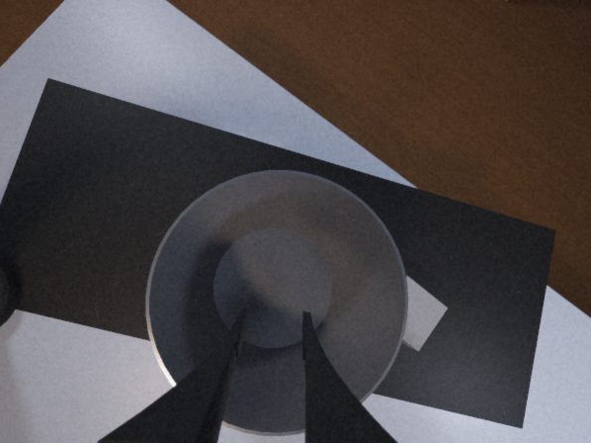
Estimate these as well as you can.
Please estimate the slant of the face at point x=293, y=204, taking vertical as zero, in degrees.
9°
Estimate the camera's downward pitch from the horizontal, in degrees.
80°
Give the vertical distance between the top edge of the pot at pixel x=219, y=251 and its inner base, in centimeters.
15.0cm
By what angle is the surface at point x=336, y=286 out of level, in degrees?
69°
